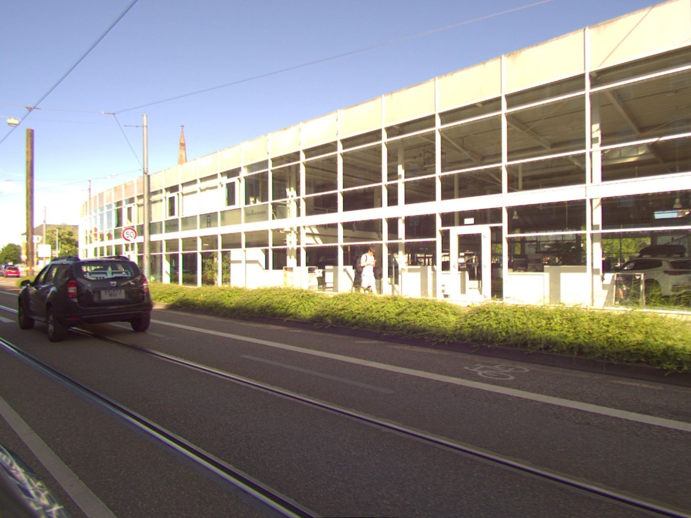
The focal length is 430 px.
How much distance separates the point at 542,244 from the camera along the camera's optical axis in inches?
1551

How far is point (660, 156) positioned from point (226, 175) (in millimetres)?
21116

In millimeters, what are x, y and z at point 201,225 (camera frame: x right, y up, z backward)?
(-7836, 1741, -23701)

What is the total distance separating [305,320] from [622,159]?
1863 centimetres

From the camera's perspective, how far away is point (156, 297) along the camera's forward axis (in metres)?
8.53

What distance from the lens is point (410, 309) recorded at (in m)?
8.56

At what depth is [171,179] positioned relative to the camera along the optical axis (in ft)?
86.0

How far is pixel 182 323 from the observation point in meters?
11.1

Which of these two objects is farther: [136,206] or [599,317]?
[136,206]

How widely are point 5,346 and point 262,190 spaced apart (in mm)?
19543

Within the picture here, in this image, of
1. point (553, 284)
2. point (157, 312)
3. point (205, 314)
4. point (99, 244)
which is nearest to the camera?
point (157, 312)

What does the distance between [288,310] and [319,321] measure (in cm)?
123

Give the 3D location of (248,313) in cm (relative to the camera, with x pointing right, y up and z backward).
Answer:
(-264, -144, -1186)

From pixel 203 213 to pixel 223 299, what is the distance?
11.7m

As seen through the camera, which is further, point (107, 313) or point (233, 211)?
point (233, 211)

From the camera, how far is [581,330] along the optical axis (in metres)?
6.29

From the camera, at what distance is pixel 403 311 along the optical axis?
8650 millimetres

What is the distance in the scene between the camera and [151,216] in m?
28.5

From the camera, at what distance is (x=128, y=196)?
101 ft

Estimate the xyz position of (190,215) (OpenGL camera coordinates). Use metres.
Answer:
(-8.80, 2.43, -24.87)

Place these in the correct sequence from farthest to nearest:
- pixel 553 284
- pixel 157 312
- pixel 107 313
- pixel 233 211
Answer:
pixel 233 211, pixel 553 284, pixel 157 312, pixel 107 313

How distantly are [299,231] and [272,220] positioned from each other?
171cm

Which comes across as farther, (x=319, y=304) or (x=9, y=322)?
(x=9, y=322)
